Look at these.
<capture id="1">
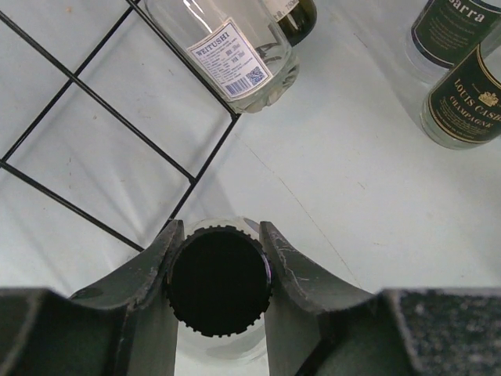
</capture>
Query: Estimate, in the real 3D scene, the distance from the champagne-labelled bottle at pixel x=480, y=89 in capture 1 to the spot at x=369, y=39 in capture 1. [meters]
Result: I get 0.171 metres.
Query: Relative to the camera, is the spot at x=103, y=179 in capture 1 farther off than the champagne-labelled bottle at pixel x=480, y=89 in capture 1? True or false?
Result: true
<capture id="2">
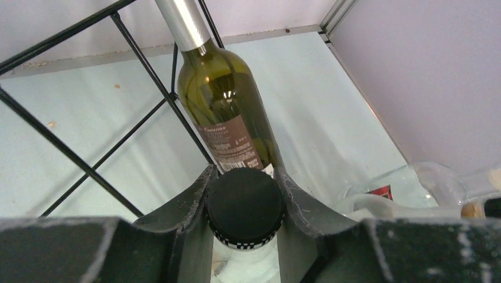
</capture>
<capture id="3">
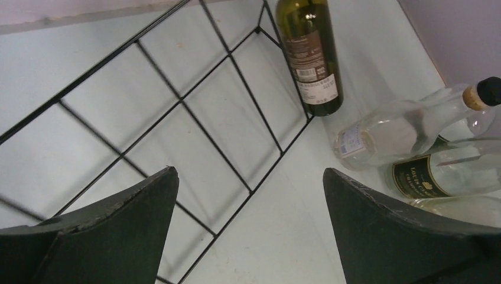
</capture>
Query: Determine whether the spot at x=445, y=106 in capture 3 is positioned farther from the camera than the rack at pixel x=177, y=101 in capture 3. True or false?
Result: false
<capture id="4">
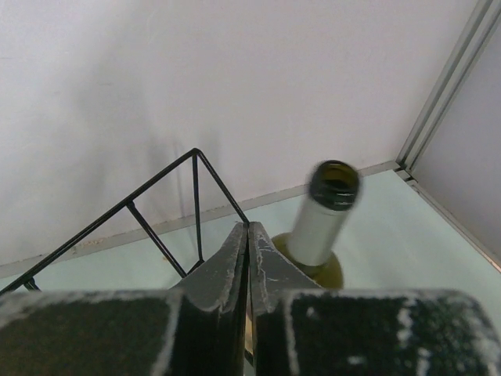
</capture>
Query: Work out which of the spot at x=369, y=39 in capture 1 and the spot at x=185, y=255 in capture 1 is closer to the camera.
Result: It's the spot at x=185, y=255 in capture 1.
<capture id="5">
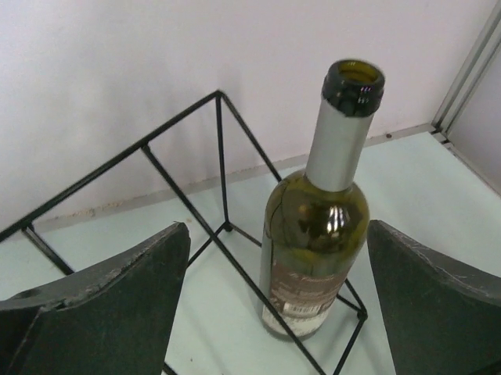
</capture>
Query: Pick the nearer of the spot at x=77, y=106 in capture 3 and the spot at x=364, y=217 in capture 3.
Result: The spot at x=364, y=217 in capture 3, it seems.
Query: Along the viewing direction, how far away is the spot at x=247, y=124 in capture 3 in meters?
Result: The camera is 0.461 metres from the spot at x=247, y=124 in capture 3.
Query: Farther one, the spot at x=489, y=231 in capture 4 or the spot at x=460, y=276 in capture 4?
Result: It would be the spot at x=489, y=231 in capture 4.
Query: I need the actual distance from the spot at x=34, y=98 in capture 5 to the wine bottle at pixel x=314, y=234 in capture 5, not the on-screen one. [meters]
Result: It comes to 0.304 metres.
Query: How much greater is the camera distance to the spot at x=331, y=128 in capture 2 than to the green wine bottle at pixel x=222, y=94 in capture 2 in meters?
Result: 0.262 metres, approximately.
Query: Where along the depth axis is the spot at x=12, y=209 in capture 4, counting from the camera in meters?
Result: The spot at x=12, y=209 in capture 4 sits about 0.398 metres away.
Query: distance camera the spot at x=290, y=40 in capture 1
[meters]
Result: I'd estimate 0.372 metres.
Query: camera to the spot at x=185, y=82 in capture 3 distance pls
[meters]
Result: I'd estimate 0.459 metres.
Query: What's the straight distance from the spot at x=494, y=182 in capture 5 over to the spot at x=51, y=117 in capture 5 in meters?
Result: About 0.684 metres apart.
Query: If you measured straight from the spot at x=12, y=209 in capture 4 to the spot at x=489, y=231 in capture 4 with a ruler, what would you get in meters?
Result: Roughly 0.731 metres.
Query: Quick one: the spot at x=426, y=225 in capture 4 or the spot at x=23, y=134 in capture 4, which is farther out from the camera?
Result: I think the spot at x=426, y=225 in capture 4.
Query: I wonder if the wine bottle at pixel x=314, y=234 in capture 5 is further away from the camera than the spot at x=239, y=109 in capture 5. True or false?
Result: false
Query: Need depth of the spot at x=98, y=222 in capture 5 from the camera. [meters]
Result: It's roughly 0.446 metres from the lens.
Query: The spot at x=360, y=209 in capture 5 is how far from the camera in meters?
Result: Estimated at 0.212 metres.
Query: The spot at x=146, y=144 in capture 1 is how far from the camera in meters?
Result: Its depth is about 0.371 metres.
